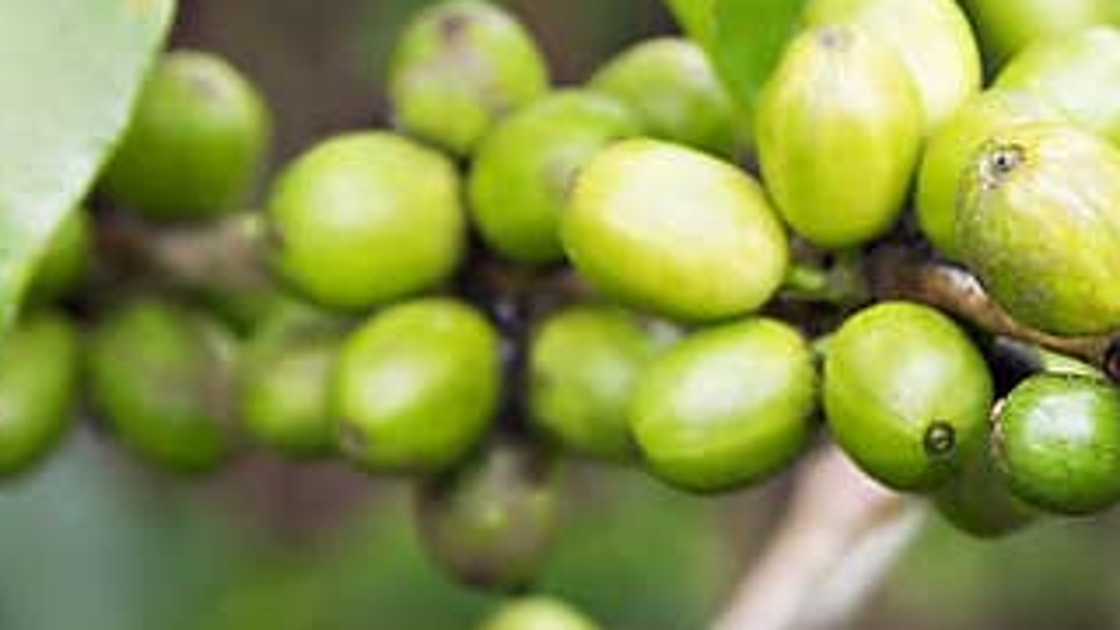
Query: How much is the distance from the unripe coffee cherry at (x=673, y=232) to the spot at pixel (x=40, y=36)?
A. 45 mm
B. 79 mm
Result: A. 45 mm
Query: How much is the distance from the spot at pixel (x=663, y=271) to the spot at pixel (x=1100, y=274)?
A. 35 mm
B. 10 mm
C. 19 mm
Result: A. 35 mm
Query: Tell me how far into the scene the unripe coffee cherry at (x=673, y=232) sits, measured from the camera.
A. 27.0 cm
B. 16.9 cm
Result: A. 27.0 cm
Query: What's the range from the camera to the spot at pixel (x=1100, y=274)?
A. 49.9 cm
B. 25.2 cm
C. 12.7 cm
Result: B. 25.2 cm
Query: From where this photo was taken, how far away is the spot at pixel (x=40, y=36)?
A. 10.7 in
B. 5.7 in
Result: A. 10.7 in
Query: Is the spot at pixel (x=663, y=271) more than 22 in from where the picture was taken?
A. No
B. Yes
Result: A. No
